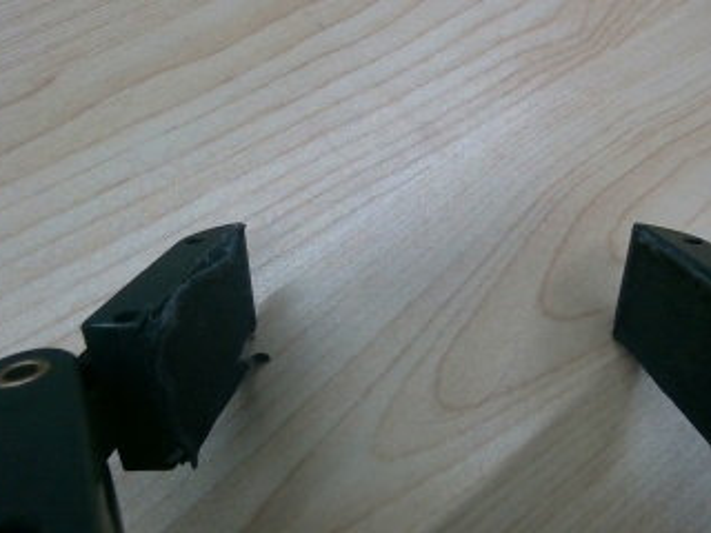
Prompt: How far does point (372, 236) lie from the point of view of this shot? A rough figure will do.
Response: 11 centimeters

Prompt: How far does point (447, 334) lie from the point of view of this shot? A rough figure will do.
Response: 10 centimeters

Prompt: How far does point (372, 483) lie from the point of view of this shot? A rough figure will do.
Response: 9 centimeters

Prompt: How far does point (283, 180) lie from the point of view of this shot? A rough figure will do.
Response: 12 centimeters

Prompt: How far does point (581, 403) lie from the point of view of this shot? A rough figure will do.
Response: 9 centimeters

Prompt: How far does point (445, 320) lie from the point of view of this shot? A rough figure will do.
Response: 10 centimeters

